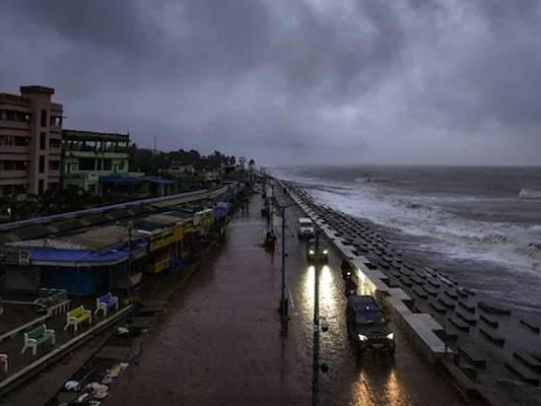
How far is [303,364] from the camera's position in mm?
18150

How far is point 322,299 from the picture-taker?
2721 centimetres

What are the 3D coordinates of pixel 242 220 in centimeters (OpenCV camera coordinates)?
(-320, 201, 6281)

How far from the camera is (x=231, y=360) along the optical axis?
1832cm

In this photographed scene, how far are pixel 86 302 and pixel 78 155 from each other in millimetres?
40279

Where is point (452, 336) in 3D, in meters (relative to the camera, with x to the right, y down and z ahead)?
(7.55, 5.54, 22.81)

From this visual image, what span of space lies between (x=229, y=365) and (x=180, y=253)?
18.2 meters

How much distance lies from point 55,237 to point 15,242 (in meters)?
1.96

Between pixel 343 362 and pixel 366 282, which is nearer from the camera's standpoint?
pixel 343 362

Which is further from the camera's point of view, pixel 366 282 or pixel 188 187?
pixel 188 187

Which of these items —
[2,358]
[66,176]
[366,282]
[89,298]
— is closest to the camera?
[2,358]

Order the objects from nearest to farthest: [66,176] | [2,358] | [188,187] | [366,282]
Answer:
[2,358] < [366,282] < [66,176] < [188,187]

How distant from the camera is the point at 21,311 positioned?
72.6 ft

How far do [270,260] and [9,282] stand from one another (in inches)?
671

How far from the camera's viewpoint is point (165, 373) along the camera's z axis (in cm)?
1724

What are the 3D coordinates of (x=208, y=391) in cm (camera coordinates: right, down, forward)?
(-178, 542, 1598)

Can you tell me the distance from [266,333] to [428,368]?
6.24m

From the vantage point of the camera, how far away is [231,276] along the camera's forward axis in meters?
31.9

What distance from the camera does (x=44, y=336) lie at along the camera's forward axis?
18.1m

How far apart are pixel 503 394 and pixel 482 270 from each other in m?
23.4

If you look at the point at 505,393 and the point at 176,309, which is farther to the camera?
the point at 176,309

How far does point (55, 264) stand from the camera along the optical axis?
2393 cm

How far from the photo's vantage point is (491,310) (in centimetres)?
2857
